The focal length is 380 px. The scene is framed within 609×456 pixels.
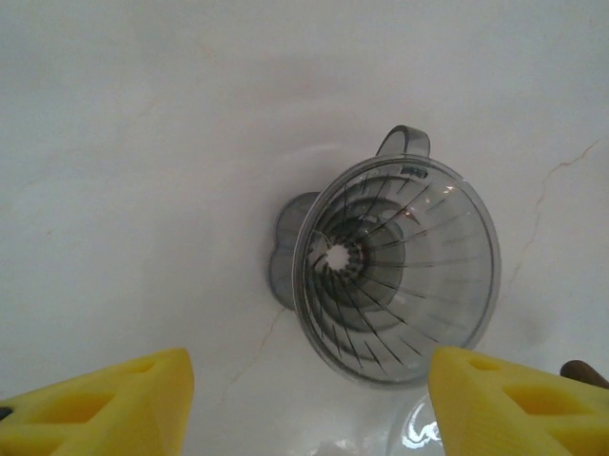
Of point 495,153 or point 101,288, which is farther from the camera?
point 495,153

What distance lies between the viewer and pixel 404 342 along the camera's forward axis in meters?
0.188

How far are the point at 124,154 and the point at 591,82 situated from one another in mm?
368

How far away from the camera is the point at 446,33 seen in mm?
270

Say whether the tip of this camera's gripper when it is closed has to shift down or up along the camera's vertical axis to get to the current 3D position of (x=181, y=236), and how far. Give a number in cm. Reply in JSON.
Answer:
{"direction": "up", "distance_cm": 3.0}

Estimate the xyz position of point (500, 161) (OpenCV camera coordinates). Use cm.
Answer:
(14.9, -5.1, 28.4)

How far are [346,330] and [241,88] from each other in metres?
0.153

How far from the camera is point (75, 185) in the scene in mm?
200

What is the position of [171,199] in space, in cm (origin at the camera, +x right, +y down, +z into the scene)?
(-7.7, -1.6, 21.5)

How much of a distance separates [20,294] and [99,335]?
0.045 metres

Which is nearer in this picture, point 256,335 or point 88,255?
point 88,255

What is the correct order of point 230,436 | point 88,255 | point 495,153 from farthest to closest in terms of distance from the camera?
point 495,153 > point 230,436 > point 88,255

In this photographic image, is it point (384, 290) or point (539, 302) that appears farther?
point (539, 302)

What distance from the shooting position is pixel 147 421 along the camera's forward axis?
0.070 metres

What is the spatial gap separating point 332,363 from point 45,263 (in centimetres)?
15.9

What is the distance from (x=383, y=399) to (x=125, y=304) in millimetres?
178

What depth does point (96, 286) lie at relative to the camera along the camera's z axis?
20.3cm

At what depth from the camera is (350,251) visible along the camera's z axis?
0.245 metres

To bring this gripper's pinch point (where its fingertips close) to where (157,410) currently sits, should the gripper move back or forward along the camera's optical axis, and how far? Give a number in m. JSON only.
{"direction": "back", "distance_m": 0.019}

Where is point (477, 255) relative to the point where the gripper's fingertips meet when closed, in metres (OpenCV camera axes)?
(0.085, -0.021, 0.093)

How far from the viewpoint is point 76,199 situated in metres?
0.201

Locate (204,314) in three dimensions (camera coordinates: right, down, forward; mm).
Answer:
(-59, 52, 220)

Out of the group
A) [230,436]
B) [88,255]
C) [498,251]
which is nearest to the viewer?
[498,251]

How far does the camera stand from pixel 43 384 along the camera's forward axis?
0.196m

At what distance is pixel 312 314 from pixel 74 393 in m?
0.100

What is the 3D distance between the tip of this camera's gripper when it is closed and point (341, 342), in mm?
80

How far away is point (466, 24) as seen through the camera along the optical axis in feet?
0.903
